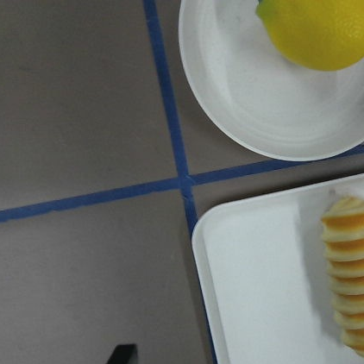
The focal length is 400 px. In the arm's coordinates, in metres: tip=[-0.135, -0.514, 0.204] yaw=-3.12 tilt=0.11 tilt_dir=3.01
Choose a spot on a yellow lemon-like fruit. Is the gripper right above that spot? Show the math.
Yellow lemon-like fruit: at (319, 30)
Going straight down, the gripper lands at: (216, 242)
Offset right in the image ≈ 0.074 m
Offset up in the image ≈ 0.164 m
Image right, in the arm's axes = (cos(yaw), sin(yaw)) = (cos(-3.12), sin(-3.12)) = (-1.000, -0.022)
Image up, in the arm's axes = (-sin(yaw), cos(yaw)) = (0.022, -1.000)
Move = offset right × image right + offset up × image up = 0.074 × (-1.000, -0.022) + 0.164 × (0.022, -1.000) = (-0.070, -0.166) m
New position = tip + move = (-0.135, -0.514) + (-0.070, -0.166) = (-0.205, -0.680) m
Length of the move = √((-0.070)² + (-0.166)²) = 0.180 m
Lined up (within 0.02 m)? 0.180 ≥ 0.02, so no
